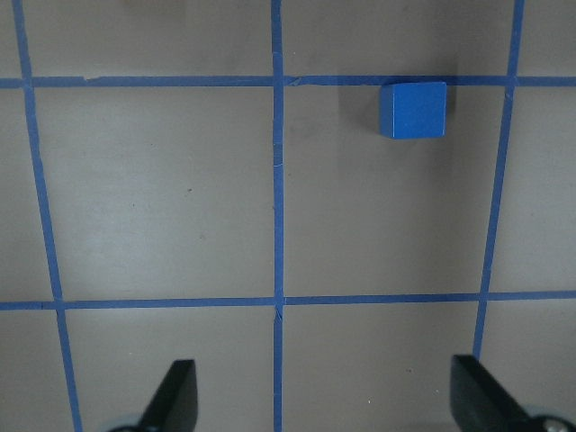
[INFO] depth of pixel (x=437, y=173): 0.45 m
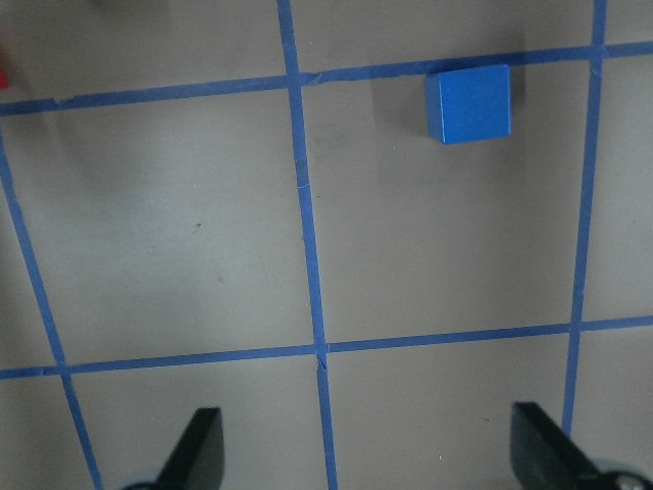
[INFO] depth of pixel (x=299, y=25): 0.36 m
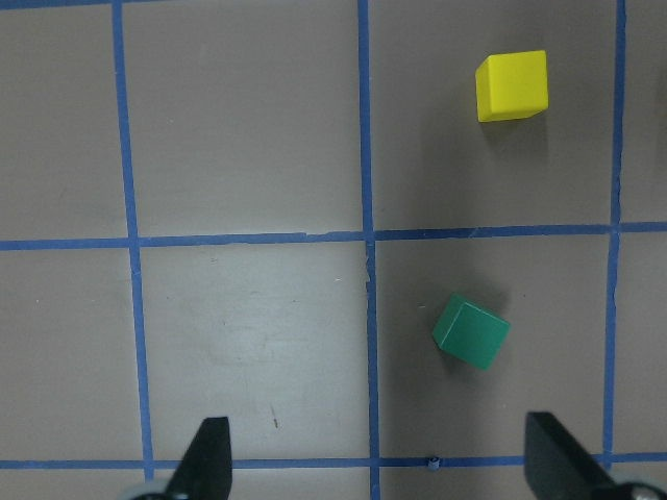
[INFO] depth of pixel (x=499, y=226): 0.48 m
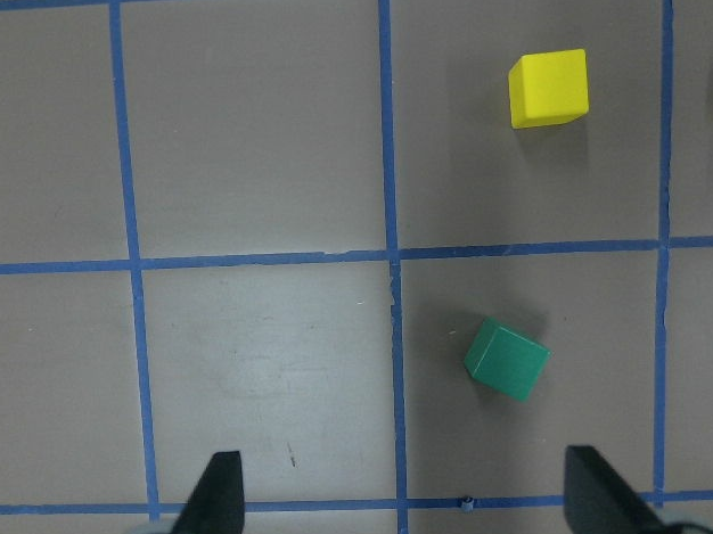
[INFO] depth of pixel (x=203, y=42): 0.47 m
